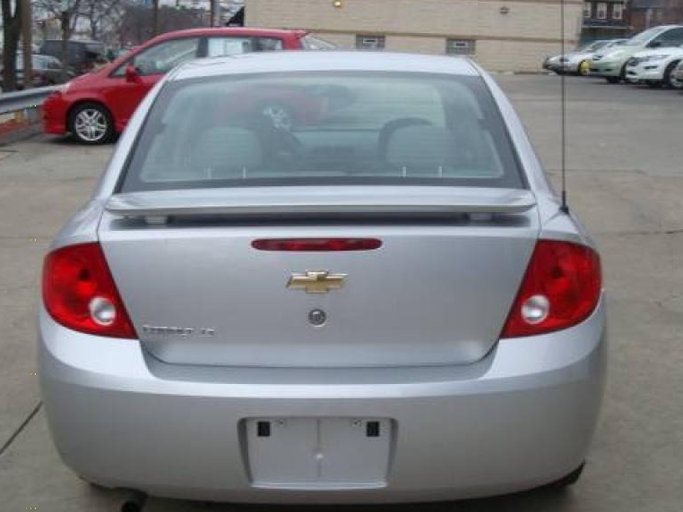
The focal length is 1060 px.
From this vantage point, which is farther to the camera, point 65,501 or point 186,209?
point 65,501

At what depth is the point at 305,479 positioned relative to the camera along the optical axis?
306cm

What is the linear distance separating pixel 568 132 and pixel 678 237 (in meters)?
8.02

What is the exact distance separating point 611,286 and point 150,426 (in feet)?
15.9

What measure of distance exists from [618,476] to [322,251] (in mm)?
1868

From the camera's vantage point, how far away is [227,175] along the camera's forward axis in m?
3.64

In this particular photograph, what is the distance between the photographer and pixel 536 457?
313 cm

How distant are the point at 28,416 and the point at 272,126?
192cm

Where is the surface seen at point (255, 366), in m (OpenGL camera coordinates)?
(-0.25, -0.33, -3.10)

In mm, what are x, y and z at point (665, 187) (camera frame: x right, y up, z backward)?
(3279, 693, -10846)

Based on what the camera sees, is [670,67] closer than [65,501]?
No

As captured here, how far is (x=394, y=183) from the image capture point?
349cm

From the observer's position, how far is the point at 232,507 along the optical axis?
3.88 metres

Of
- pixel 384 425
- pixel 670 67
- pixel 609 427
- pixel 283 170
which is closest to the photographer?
pixel 384 425

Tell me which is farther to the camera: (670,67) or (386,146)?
(670,67)

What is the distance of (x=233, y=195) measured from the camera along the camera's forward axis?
3278mm

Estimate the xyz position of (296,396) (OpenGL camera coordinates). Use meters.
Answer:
(-0.13, -0.40, -2.98)

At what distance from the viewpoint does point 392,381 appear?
9.96 ft

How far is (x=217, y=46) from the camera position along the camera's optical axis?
14.9 meters

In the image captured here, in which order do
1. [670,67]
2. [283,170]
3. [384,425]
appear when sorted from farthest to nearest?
[670,67] > [283,170] > [384,425]

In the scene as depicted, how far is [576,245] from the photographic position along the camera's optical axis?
130 inches

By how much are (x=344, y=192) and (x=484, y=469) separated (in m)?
0.94

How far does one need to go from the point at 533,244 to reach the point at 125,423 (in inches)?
51.9
